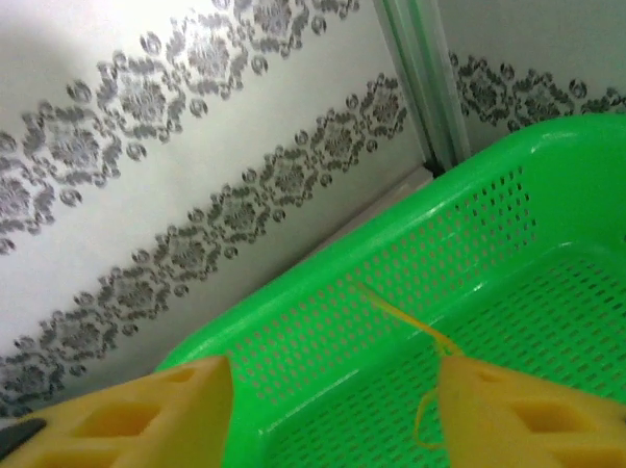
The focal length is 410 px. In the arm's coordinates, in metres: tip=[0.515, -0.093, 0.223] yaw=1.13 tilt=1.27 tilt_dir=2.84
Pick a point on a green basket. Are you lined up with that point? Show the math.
Green basket: pixel (528, 254)
Spot straight below the gripper: below the image
Error right in the image: about 0.076 m
Error up in the image: about 0.158 m
Image right, in the arm's axes = (cos(yaw), sin(yaw)) = (cos(1.13), sin(1.13)) = (0.427, 0.904)
Image up, in the arm's axes = (-sin(yaw), cos(yaw)) = (-0.904, 0.427)
Move = error right * image right + error up * image up = 0.076 * (0.427, 0.904) + 0.158 * (-0.904, 0.427) = (-0.110, 0.136) m
Goal = tip + move = (0.515, -0.093) + (-0.110, 0.136) = (0.405, 0.043) m
Distance to move = sqrt((-0.110)^2 + 0.136^2) = 0.175 m
Lined up (within 0.02 m)? 0.175 >= 0.02, so no
